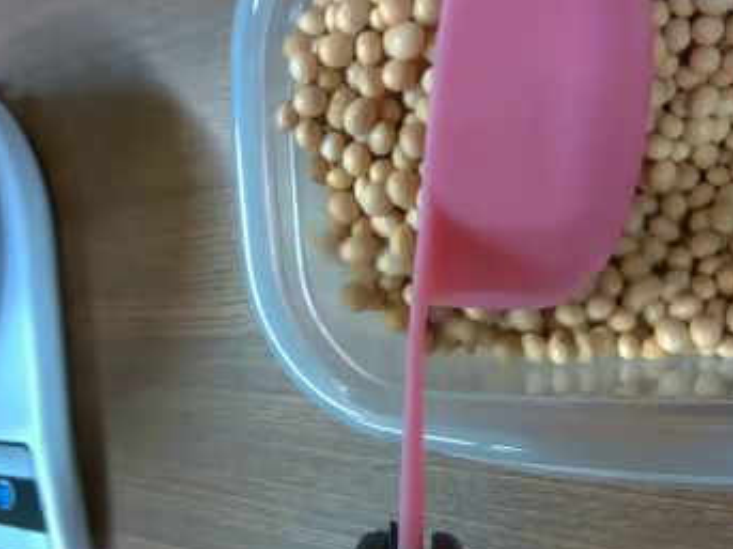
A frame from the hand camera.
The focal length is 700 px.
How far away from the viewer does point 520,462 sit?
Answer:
roughly 12.0 centimetres
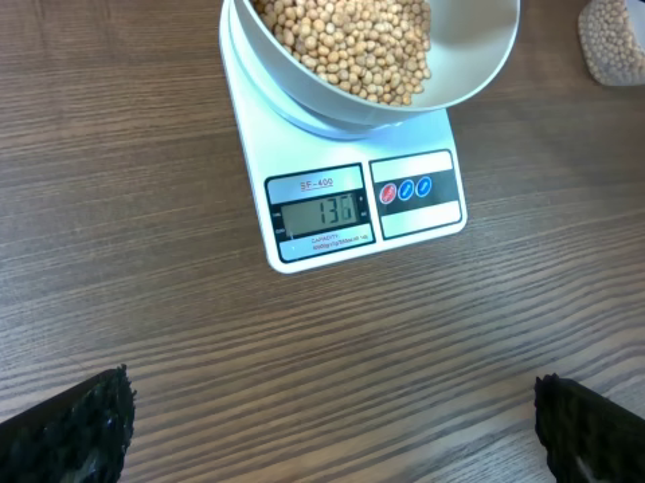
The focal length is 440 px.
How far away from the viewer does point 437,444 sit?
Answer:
roughly 30.7 centimetres
